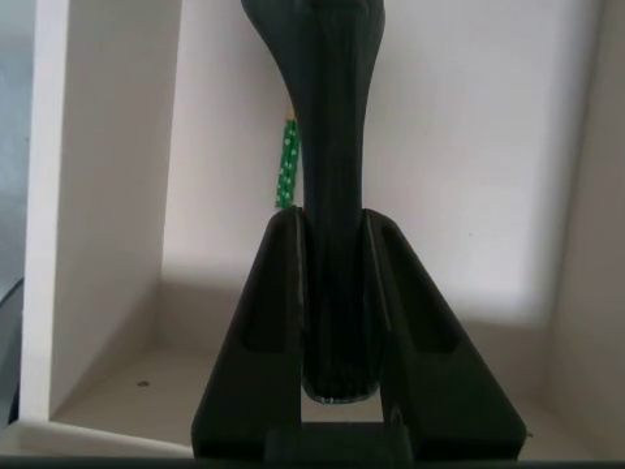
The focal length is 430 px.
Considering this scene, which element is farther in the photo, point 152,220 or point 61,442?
point 152,220

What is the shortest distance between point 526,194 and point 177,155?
0.297 m

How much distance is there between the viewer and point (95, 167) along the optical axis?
0.266 metres

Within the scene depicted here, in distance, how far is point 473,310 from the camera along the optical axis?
36.5 centimetres

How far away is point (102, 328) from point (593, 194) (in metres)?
0.361

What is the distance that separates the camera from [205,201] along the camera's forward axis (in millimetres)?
372

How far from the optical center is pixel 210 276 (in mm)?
380

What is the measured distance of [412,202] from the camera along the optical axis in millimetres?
358

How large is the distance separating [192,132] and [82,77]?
0.122 m

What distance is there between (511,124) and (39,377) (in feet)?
1.252

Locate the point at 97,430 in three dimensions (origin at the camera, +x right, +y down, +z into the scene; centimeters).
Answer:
(-12.6, 11.4, 24.1)

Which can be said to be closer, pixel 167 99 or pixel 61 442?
pixel 61 442

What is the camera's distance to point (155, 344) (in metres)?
0.369

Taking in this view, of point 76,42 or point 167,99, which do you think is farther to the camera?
point 167,99

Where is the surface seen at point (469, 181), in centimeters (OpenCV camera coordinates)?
(13.0, -4.4, 35.4)

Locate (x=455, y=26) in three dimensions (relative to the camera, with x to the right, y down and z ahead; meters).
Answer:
(0.112, -0.164, 0.333)

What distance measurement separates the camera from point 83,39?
0.789 ft

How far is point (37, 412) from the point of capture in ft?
0.810

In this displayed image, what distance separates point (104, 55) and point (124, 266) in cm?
14.7

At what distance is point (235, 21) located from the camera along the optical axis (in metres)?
0.347

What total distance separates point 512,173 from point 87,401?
35.9 centimetres
